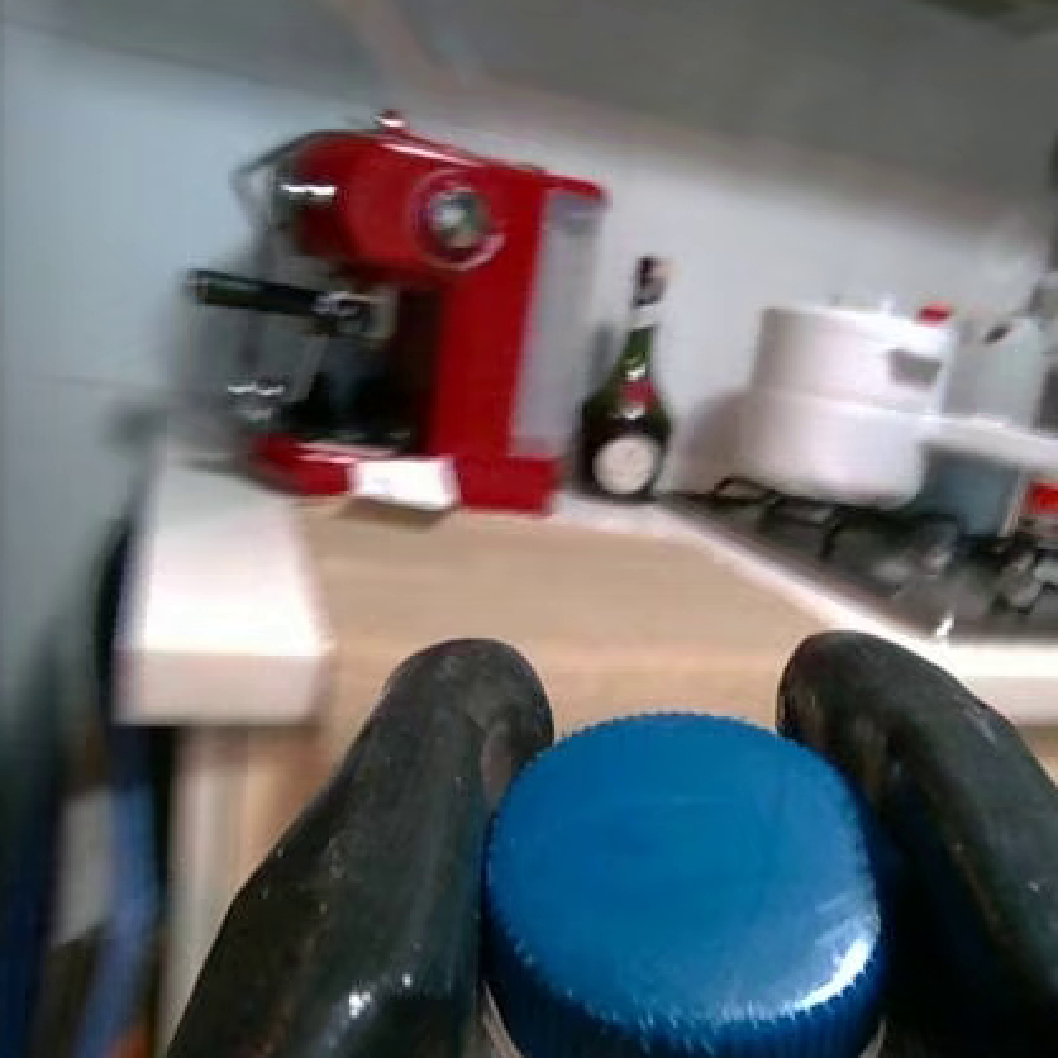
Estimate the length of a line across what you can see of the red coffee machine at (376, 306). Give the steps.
True span ≈ 31.6 cm
Opposite edges: (195, 288), (585, 327)
Span in pixels = √((585 − 195)² + (327 − 288)²) = 392 px
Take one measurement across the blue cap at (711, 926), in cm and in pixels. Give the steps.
True span ≈ 2.6 cm
Opposite edges: (487, 926), (882, 926)
Span in pixels = 882 − 487 = 395 px
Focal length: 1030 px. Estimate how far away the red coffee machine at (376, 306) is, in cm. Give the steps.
Distance from the camera = focal length × true span / span in pixels = 1030 × 31.6 / 392 = 83.0 cm
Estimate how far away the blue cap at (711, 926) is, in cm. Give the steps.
Distance from the camera = focal length × true span / span in pixels = 1030 × 2.6 / 395 = 6.8 cm
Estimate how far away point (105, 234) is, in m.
0.863
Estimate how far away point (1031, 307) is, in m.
1.238
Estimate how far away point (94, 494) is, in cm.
91.0
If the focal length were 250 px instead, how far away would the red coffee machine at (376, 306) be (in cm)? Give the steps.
Distance from the camera = focal length × true span / span in pixels = 250 × 31.6 / 392 = 20.2 cm
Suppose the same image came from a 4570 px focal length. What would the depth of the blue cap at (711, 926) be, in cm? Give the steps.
Distance from the camera = focal length × true span / span in pixels = 4570 × 2.6 / 395 = 30.1 cm
